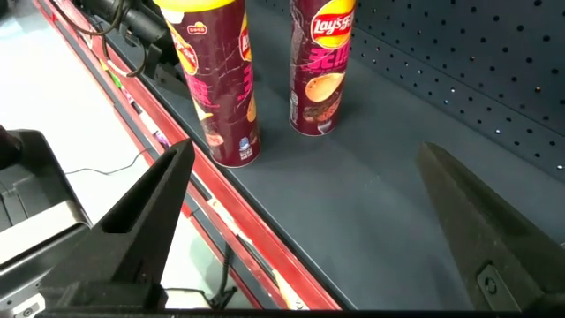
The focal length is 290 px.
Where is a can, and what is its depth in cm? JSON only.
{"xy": [322, 17], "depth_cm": 24.8}
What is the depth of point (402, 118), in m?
0.384
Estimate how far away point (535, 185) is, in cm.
32.6
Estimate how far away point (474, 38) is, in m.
0.325
